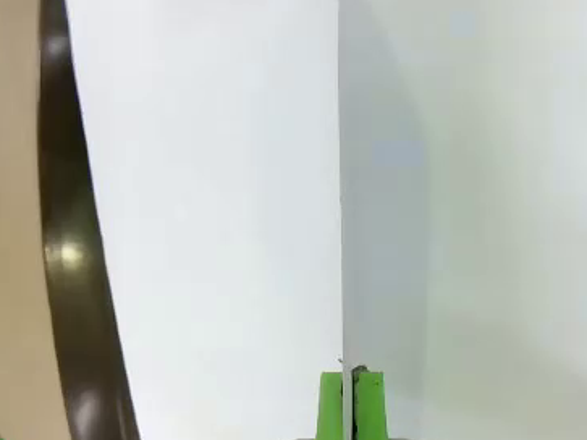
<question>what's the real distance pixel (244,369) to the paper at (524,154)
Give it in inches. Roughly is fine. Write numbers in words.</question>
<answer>five inches</answer>
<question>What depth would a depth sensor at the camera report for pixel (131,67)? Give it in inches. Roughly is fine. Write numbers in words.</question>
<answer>nine inches</answer>
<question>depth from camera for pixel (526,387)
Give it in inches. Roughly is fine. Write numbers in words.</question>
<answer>five inches</answer>
